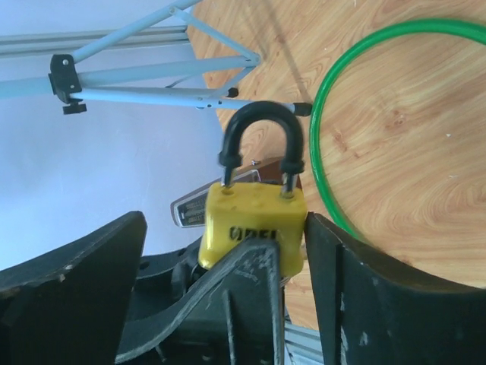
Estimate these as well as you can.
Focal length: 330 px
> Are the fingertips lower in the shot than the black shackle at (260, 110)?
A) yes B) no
A
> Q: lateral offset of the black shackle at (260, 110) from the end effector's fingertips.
0.6 in to the right.
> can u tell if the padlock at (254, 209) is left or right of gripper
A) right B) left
A
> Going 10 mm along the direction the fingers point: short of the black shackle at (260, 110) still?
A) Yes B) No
A
